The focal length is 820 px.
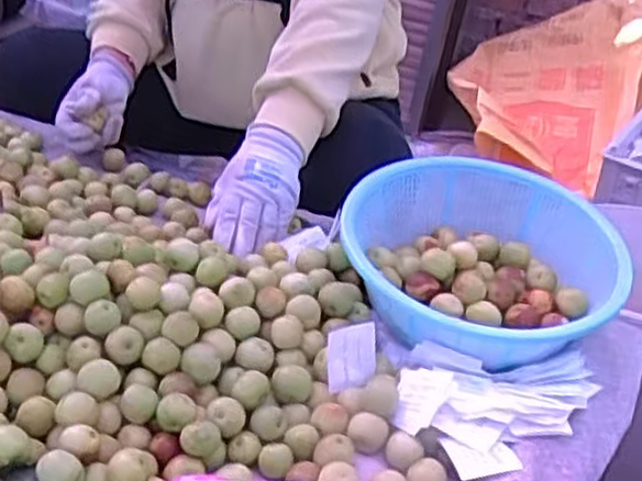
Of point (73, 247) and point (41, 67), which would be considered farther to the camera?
point (41, 67)

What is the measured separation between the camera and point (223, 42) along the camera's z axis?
1328mm

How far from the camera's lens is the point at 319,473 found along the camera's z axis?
65.9 centimetres

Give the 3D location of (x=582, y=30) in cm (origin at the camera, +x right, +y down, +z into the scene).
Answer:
(64.7, -52.2, 205.7)

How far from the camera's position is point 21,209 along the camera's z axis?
0.942 metres

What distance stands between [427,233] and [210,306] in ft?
1.028

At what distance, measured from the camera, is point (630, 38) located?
200.9 centimetres

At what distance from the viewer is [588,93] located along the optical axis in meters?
2.025

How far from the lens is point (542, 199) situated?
0.958 metres

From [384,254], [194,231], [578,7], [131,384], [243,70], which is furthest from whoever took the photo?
[578,7]

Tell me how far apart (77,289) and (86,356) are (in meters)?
0.071

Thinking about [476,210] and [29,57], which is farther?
[29,57]

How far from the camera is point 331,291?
0.821m

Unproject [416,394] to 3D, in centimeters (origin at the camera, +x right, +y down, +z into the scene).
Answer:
(8.3, 13.5, 72.2)

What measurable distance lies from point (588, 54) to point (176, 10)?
112.1 centimetres

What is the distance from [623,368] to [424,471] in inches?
10.65

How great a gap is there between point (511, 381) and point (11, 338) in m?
0.447

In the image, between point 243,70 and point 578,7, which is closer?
point 243,70

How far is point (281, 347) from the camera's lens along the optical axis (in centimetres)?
76.3

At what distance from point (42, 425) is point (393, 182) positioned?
1.522 feet

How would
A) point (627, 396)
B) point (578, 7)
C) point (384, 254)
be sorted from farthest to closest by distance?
point (578, 7)
point (384, 254)
point (627, 396)

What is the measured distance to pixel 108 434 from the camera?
66.6 cm

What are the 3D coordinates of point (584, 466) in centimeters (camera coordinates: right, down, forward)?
(22.3, 19.1, 70.3)
